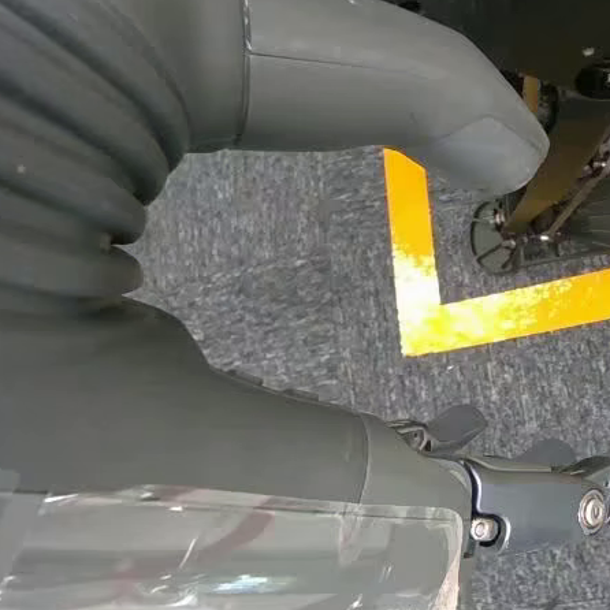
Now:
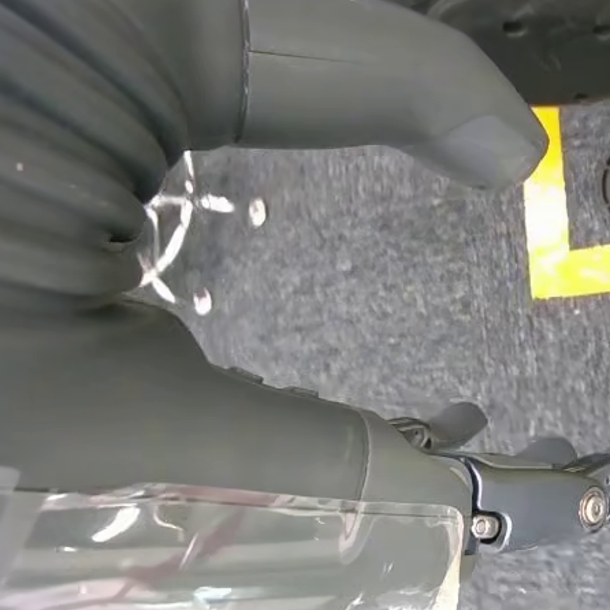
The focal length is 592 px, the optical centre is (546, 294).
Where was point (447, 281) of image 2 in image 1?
[311, 344]
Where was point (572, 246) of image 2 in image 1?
[442, 301]
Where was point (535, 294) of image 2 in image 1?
[406, 352]
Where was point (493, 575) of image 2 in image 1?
out of view
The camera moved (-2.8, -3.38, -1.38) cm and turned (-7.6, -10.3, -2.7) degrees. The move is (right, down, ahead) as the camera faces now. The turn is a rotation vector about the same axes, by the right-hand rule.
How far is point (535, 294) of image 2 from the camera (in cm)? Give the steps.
Match in image 1: (406, 352)
Lens distortion: small
With the camera's turn undone = (406, 352) rotated by (7.6, 10.3, 2.7) degrees = (515, 269)
Disparity in y = 269 - 294 = -25 px
Pixels from centre = 269 - 294 = -25 px
Depth = (focal length * move down - pixels from centre * move ahead) / disparity = (592 * (-3.38) - (-25) * (-1.38)) / (-25) = (-2000.96 - 34.5) / (-25) = -2035.46 / (-25) = 81.4 cm
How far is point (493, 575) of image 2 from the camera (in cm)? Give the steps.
Match in image 1: out of view, so can't triangulate
Depth ~ 80.3 cm
